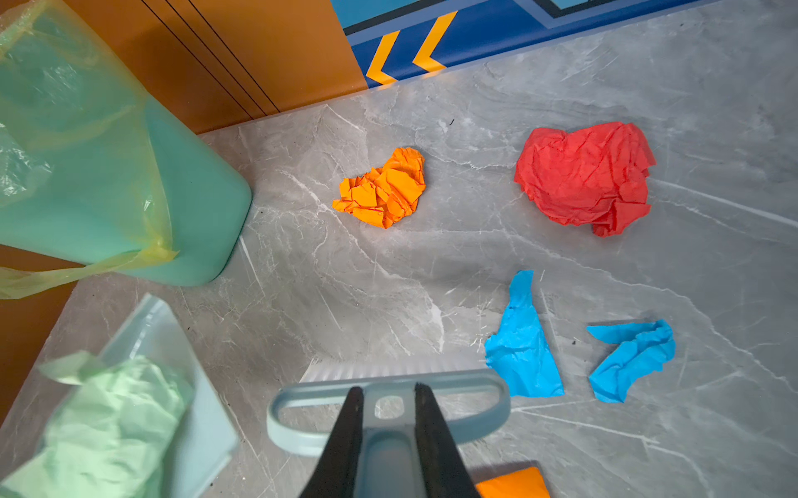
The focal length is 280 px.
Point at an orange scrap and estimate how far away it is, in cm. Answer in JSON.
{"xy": [380, 196], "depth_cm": 35.1}
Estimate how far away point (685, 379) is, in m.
0.20
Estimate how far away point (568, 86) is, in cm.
33.1
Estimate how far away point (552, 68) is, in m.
0.35
